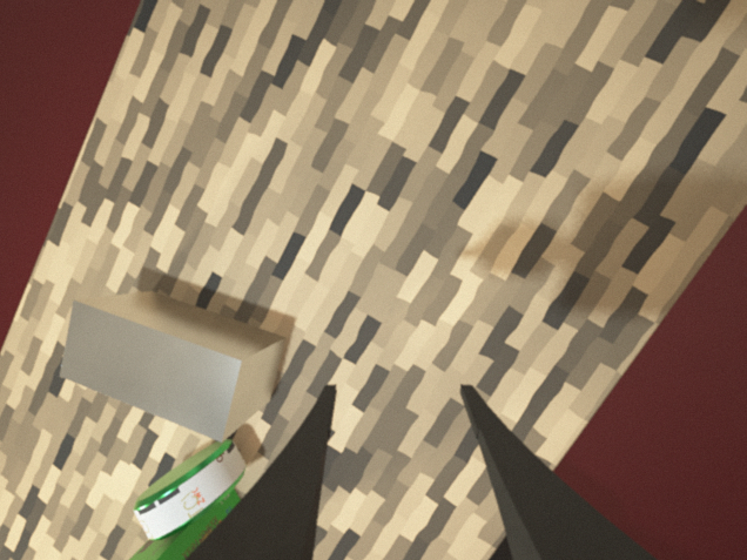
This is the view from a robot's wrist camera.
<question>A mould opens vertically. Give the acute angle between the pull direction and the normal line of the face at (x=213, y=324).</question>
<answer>approximately 90 deg</answer>
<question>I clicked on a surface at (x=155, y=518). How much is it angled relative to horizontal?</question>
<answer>approximately 0 deg</answer>
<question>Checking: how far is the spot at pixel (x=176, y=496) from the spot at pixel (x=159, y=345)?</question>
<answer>approximately 4.6 inches</answer>
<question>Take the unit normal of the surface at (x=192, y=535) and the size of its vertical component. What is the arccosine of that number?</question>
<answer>approximately 90 deg</answer>
